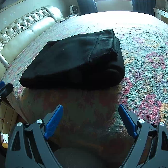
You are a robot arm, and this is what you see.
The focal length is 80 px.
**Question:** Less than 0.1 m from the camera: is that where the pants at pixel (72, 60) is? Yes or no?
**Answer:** No

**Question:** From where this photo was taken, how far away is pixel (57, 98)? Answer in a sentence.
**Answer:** From the viewpoint of this photo, pixel (57, 98) is 0.193 m away.

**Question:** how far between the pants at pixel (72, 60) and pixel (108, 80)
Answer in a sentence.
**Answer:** Pixel (108, 80) lies at a distance from the pants at pixel (72, 60) of about 0.089 m.

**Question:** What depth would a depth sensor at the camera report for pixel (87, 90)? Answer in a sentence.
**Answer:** From the lens, pixel (87, 90) is about 0.178 m away.

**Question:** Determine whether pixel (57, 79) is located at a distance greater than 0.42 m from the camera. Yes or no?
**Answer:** No

